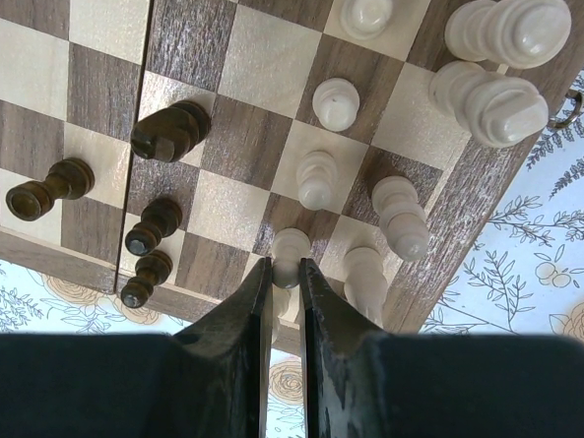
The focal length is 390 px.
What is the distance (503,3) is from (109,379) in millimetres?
109

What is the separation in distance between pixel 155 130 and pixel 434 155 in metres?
0.099

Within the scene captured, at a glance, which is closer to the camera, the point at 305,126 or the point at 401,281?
the point at 305,126

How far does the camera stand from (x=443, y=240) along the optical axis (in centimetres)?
15.9

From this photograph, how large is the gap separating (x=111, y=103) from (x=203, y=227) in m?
0.061

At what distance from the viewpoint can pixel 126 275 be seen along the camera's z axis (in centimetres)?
18.3

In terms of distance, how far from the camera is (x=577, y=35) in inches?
4.86

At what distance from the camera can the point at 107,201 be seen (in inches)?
6.55

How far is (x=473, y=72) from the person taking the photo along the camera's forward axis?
11.3 centimetres

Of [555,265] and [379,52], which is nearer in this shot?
[379,52]

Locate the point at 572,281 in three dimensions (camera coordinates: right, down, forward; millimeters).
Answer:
(138, 31, 189)

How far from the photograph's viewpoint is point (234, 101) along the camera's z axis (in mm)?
142

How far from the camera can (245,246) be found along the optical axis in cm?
16.9

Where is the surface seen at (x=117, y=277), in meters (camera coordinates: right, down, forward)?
(-0.084, 0.028, 0.184)

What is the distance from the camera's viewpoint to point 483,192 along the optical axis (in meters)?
0.149

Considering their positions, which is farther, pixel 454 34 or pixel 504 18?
pixel 454 34

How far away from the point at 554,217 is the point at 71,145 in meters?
0.214

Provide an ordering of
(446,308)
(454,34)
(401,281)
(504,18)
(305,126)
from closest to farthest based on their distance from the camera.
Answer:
(504,18) < (454,34) < (305,126) < (401,281) < (446,308)

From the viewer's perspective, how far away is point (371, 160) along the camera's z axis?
147mm

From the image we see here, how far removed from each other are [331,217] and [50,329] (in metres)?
0.202

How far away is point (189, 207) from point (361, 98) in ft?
0.270

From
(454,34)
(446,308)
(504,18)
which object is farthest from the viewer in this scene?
(446,308)

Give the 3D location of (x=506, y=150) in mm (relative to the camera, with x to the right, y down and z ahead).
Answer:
(79, -25, 141)
